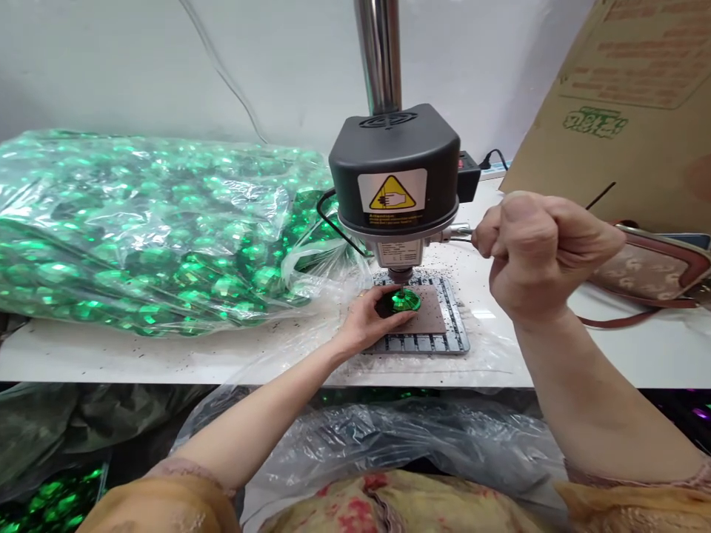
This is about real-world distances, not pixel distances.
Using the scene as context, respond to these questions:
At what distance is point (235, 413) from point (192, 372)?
0.217m

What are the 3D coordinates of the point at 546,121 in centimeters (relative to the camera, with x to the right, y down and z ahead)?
(37.6, -37.7, 46.1)

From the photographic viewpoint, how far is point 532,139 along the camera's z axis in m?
0.498

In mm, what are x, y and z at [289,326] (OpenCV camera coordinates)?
(-126, 152, 438)

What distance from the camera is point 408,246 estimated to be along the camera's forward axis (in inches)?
8.30

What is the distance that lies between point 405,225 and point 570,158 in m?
0.523

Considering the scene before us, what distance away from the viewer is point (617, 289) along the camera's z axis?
0.367 m

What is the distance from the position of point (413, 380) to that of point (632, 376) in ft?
1.108

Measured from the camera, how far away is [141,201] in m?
0.380

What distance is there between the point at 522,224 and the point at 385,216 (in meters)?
0.074

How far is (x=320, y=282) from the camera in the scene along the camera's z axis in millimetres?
386

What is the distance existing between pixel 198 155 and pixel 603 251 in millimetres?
670

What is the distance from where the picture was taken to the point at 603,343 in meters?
0.361

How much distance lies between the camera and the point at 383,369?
1.150ft

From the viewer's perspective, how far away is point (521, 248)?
0.120 meters

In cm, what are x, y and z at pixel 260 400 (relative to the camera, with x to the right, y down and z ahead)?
(-10.9, 20.3, 26.3)

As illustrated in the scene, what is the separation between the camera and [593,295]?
0.386 meters
